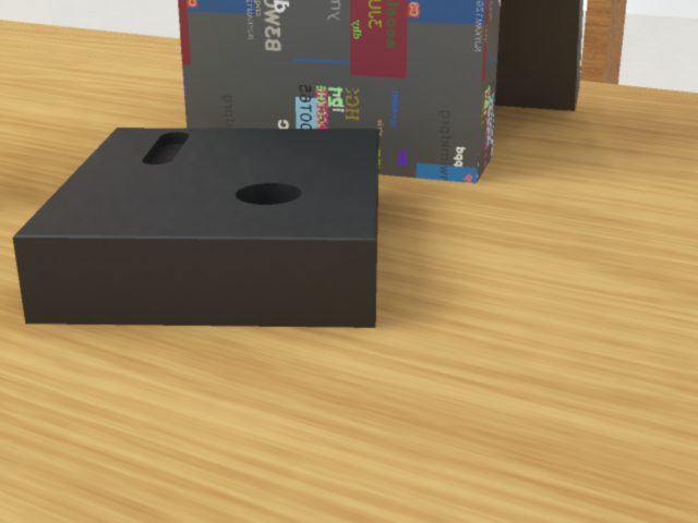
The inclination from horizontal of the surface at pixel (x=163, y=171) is 0°.
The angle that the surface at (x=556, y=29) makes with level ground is 64°.
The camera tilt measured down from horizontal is 23°.
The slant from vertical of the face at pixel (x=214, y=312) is 0°.
